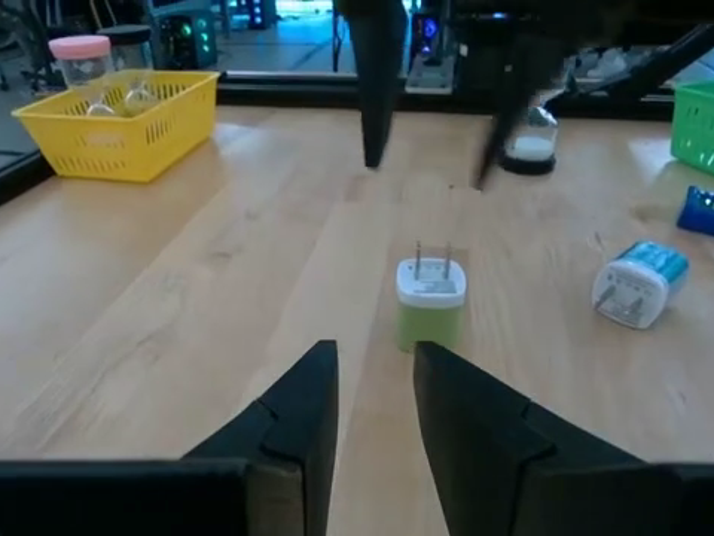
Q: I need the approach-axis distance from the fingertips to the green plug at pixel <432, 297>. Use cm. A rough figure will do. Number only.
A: 9
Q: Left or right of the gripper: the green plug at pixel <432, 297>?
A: right
